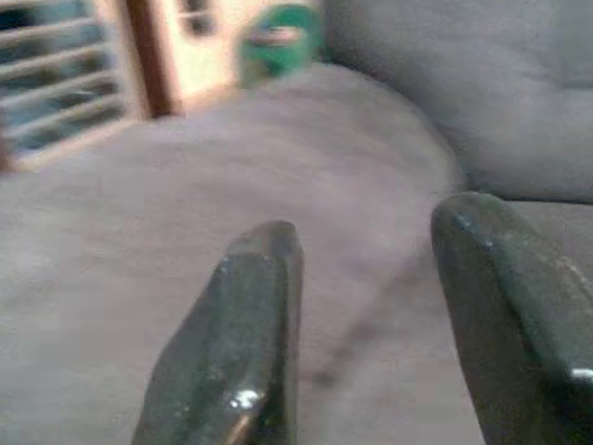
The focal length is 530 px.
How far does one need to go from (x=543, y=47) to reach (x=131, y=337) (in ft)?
1.721

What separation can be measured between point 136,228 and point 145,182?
0.166 ft

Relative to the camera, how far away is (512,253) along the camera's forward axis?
68 millimetres

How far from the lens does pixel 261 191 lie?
386 millimetres

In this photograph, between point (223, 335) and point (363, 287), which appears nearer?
point (223, 335)

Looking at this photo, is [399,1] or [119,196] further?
[399,1]

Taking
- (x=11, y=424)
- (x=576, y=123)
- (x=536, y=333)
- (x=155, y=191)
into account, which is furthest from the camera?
(x=576, y=123)

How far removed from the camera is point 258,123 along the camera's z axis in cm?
48.0

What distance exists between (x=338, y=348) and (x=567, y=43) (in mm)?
432

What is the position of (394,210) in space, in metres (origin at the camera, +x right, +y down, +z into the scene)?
(0.088, -0.011, 0.472)

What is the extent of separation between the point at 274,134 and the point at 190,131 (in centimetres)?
7.3

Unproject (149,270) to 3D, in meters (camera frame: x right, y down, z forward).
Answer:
(-0.081, 0.026, 0.294)

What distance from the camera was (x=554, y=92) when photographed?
57.0 cm

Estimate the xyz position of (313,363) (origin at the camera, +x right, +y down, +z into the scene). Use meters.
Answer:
(0.011, 0.087, 0.324)

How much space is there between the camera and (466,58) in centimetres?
59.5

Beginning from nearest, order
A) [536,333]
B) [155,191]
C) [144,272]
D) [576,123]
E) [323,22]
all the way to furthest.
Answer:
[536,333] → [144,272] → [155,191] → [576,123] → [323,22]

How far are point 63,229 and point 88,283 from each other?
4.6cm

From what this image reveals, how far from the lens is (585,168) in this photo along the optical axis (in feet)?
1.830

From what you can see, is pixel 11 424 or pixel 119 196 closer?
pixel 11 424

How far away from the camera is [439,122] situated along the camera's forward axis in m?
0.618

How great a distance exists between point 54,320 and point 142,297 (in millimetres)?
43

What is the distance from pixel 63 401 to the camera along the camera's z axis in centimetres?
23.4

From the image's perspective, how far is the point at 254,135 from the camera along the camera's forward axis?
0.455m
